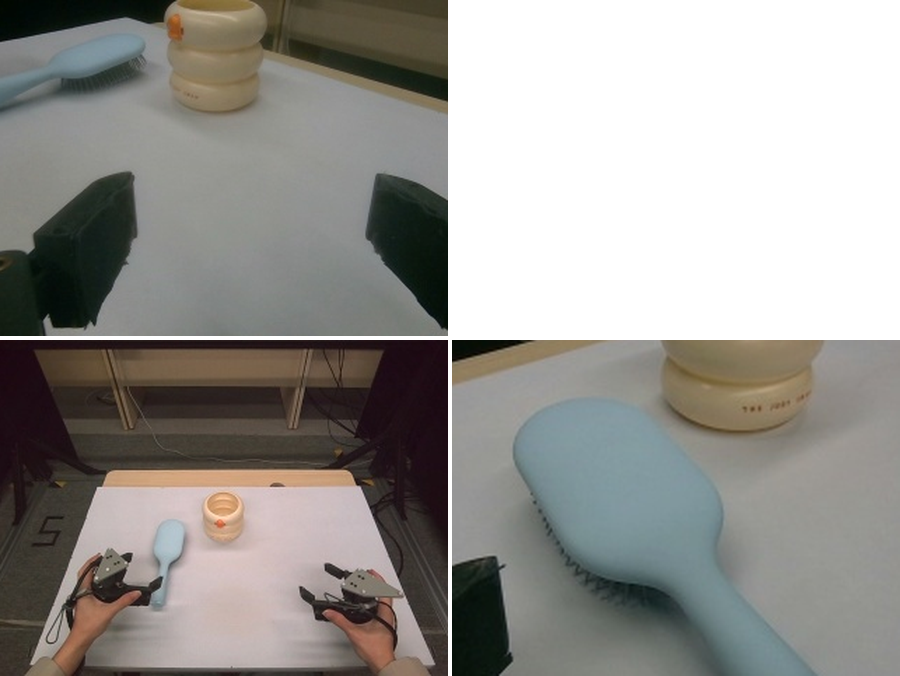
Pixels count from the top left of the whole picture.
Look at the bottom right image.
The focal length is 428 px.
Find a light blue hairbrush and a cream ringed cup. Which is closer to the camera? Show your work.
Light blue hairbrush: at (625, 488), depth ≈ 17.7 cm
Cream ringed cup: at (744, 362), depth ≈ 23.7 cm
Comparison: 17.7 < 23.7
Answer: light blue hairbrush
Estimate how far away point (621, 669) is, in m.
0.163
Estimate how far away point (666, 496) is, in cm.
17.7
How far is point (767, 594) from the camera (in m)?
0.189
